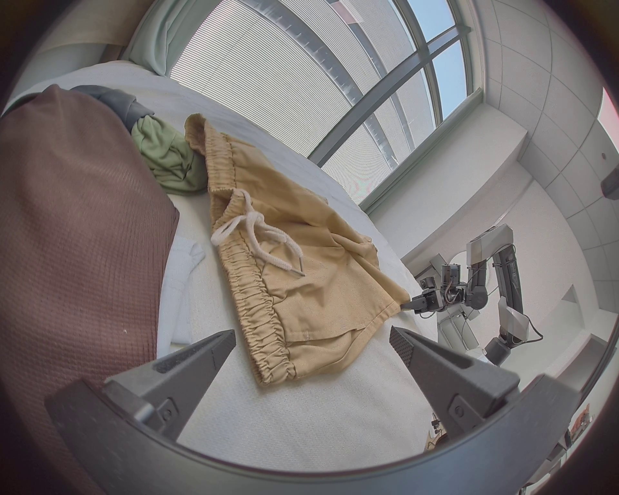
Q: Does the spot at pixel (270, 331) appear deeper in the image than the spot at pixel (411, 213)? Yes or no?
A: No
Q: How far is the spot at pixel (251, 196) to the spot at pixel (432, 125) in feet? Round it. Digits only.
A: 9
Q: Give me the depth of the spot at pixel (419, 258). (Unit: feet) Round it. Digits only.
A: 7
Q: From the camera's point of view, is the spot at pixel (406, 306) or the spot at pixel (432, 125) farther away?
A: spot at pixel (432, 125)
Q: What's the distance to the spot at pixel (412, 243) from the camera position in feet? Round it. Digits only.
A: 6
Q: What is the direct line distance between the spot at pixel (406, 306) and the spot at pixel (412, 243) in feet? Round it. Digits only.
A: 6
